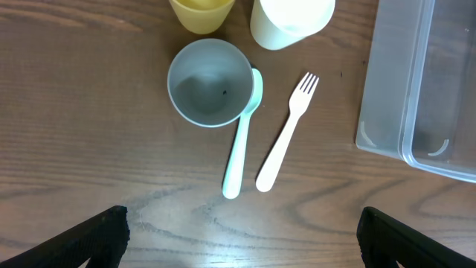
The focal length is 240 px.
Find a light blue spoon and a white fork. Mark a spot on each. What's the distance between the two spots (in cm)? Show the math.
Light blue spoon: pixel (233, 174), depth ≈ 29.9 cm
White fork: pixel (303, 92), depth ≈ 31.1 cm
Difference in the image plane ≈ 13.6 cm
Depth difference = 31.1 − 29.9 = 1.2 cm
Total distance = √(difference in the image plane² + depth difference²) = √(13.6² + 1.2²) = 13.7 cm
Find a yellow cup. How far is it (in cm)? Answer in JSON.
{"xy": [202, 14], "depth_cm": 21.8}
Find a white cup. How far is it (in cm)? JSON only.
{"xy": [286, 21], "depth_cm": 22.2}
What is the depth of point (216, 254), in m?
0.304
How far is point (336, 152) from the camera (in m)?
0.327
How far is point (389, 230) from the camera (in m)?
0.073
